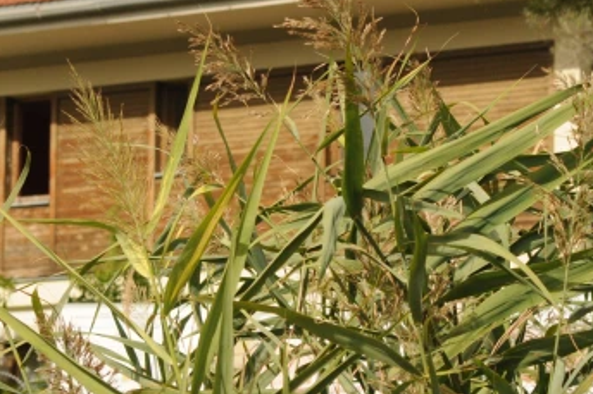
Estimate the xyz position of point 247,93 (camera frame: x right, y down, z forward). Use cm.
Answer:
(-6, -12, 206)

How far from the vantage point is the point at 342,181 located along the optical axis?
5.80ft

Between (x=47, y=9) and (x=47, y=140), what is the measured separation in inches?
104

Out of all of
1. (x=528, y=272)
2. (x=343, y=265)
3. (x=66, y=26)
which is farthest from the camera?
(x=66, y=26)

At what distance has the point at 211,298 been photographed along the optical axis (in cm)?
196

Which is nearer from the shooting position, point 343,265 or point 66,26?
point 343,265

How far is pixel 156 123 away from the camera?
2382 mm

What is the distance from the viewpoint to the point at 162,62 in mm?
17615

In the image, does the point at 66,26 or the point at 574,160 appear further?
the point at 66,26

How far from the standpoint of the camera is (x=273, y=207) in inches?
78.8

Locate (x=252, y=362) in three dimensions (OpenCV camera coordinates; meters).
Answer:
(-0.05, 0.19, 1.94)

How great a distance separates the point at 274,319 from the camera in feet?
6.98

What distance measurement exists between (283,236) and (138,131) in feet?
50.8

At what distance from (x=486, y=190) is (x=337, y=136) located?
0.38 m

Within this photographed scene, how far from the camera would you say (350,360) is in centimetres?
180

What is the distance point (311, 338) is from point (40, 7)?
15371mm

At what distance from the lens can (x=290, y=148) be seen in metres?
15.5

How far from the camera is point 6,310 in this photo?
1.84 metres

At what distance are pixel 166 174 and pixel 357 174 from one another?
0.39 m

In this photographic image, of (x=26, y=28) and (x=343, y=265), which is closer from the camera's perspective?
(x=343, y=265)

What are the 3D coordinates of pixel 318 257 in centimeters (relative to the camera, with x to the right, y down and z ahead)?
(2, 7, 192)

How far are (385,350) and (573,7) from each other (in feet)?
27.9

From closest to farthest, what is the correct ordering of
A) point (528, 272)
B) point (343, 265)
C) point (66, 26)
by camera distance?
point (528, 272), point (343, 265), point (66, 26)
